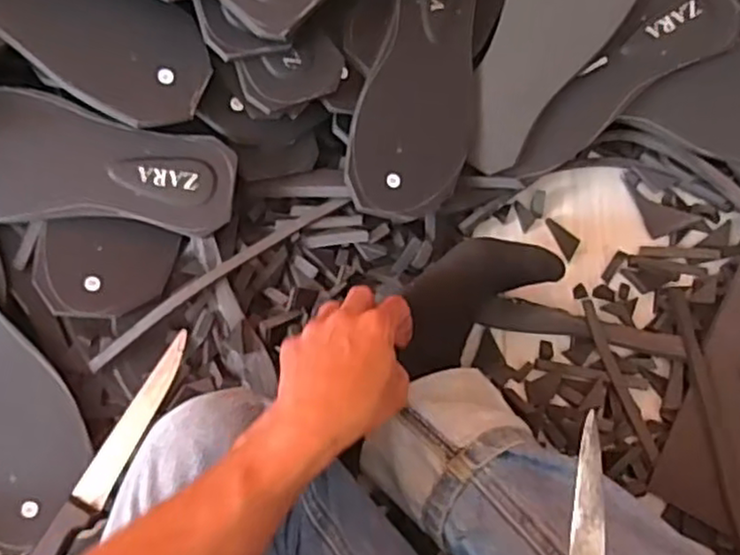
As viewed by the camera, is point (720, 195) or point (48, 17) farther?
point (720, 195)

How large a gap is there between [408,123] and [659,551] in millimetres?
354

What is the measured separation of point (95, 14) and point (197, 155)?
127mm

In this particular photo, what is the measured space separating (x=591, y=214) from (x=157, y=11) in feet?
1.344

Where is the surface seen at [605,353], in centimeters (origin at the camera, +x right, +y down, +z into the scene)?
(19.3, 6.2, 55.5)

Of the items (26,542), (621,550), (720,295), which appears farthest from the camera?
(720,295)

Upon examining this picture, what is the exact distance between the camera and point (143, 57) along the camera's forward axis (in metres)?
0.517

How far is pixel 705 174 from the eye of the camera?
595 millimetres

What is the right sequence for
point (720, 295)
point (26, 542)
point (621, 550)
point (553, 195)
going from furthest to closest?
point (553, 195)
point (720, 295)
point (26, 542)
point (621, 550)

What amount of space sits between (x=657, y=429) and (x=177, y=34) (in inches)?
19.24

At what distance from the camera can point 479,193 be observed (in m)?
0.600

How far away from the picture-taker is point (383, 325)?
0.424 metres

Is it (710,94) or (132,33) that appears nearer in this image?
(132,33)

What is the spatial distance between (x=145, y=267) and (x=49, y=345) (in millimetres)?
95

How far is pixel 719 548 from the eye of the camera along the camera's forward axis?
0.510 m

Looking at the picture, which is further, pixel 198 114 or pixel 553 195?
pixel 553 195

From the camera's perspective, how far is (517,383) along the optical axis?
22.32 inches

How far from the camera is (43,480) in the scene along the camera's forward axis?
20.15 inches

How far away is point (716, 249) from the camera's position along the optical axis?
1.975 ft

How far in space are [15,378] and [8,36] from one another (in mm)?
252

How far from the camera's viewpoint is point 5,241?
20.93 inches

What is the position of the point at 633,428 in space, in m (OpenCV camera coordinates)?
(0.211, 0.120, 0.544)

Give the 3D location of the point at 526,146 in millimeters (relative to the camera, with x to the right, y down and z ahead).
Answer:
(136, -114, 581)
